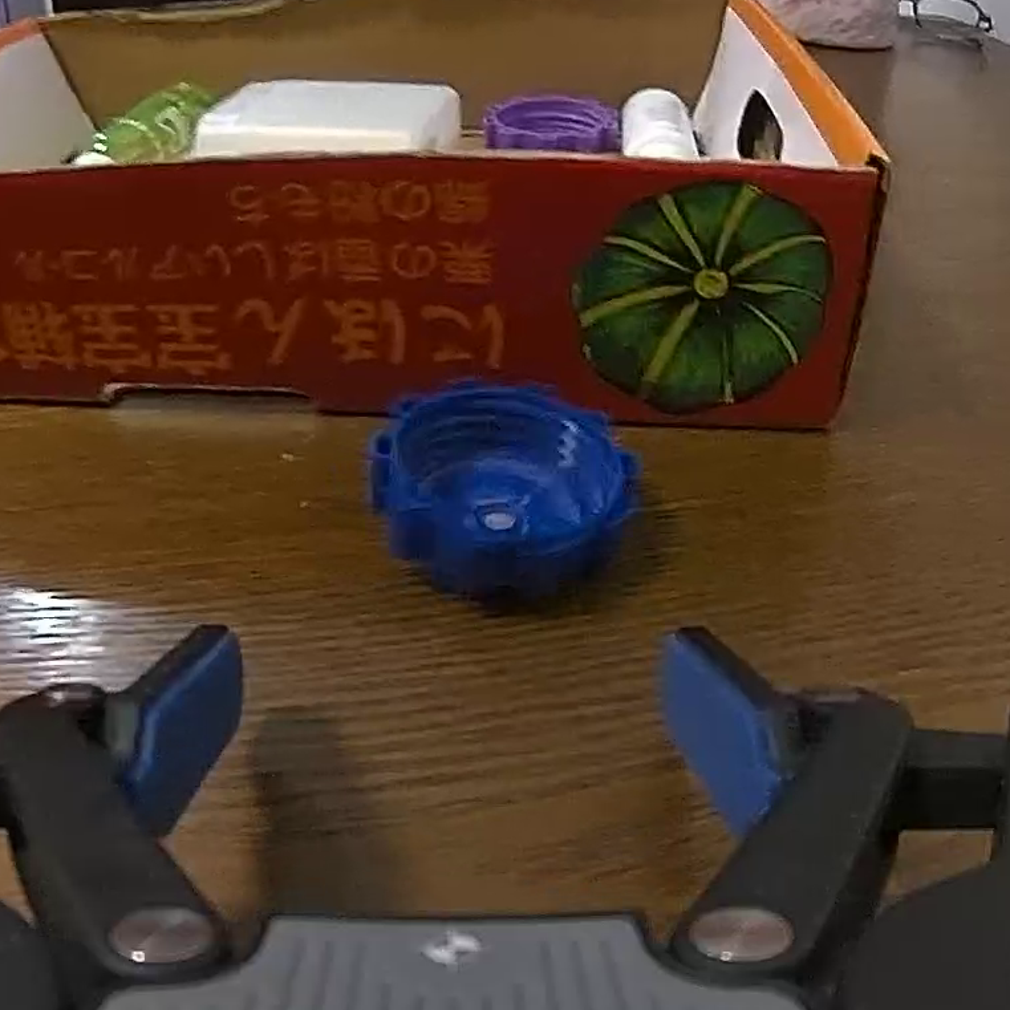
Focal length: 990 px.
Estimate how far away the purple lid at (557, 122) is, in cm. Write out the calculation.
Real span ≈ 5.2 cm
Opposite edges: (484, 120), (618, 125)
Span in pixels = √((618 - 484)² + (125 - 120)²) = 134 px
Distance = focal length · real span / span in pixels = 990 · 5.2 / 134 = 38.4 cm
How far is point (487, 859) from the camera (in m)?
0.145
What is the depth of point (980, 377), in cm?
25.4
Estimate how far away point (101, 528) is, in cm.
21.5
